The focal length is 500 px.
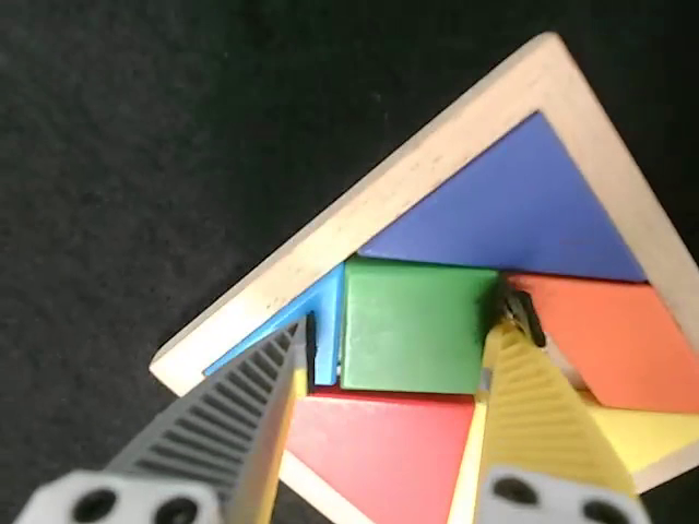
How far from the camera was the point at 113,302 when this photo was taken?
0.122m

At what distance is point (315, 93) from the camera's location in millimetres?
99

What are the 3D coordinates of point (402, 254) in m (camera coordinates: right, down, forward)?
(0.014, 0.000, 0.109)

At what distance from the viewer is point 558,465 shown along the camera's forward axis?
0.259 feet

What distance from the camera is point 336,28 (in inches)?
3.67

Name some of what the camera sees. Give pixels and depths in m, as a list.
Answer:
- square wooden tray [329, 234]: 0.106 m
- green square [415, 329]: 0.116 m

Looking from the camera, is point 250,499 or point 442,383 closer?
point 250,499

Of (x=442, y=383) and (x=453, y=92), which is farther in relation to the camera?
(x=442, y=383)

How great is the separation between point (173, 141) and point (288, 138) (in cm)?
2.4

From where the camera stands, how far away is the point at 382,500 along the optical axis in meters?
0.142

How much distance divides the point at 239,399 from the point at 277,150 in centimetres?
5.1

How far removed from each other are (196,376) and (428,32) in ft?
0.313

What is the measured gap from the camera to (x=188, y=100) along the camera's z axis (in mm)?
99

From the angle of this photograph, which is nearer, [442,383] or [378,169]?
[378,169]

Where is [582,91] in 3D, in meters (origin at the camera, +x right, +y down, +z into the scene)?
(0.044, -0.030, 0.090)

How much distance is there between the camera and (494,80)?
9.1cm

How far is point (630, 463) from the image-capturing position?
5.31 inches
